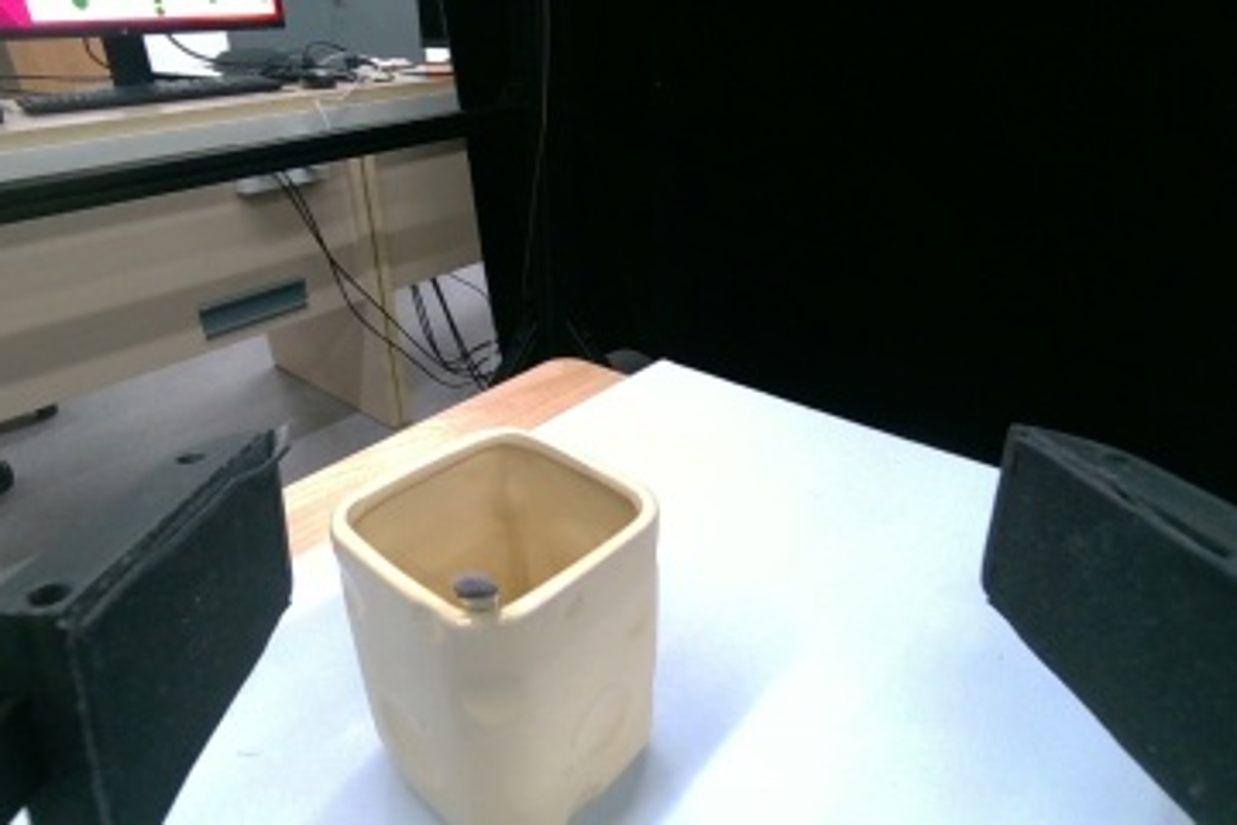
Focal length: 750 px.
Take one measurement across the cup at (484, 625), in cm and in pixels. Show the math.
Physical span ≈ 9.5 cm
Edge pixels: (352, 625), (658, 625)
Span in pixels = 658 - 352 = 306 px
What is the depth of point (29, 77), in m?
1.519
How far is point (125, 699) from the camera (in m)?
0.063
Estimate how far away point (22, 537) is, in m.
1.455
